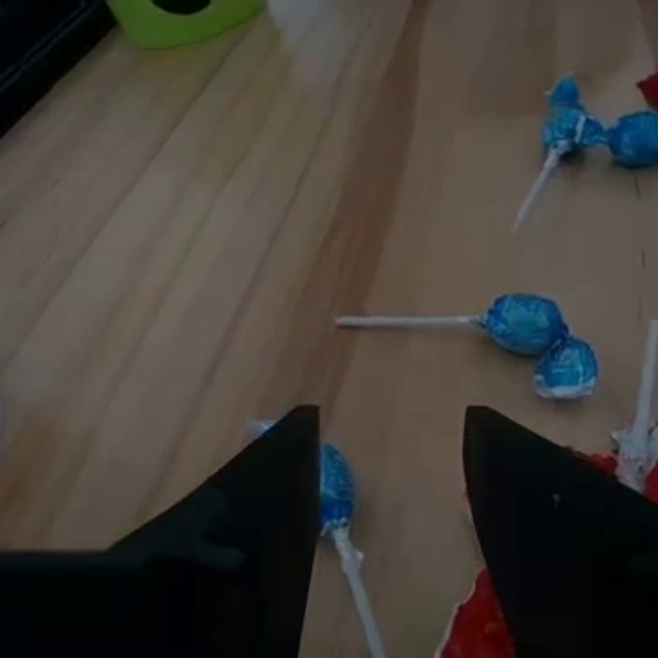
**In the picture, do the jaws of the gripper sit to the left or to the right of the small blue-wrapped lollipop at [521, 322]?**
Left

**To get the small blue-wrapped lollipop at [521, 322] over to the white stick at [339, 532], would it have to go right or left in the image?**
Left

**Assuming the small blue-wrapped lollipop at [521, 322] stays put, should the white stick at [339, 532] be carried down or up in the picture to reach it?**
Up

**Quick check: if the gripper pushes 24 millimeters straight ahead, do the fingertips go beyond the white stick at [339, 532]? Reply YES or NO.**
NO

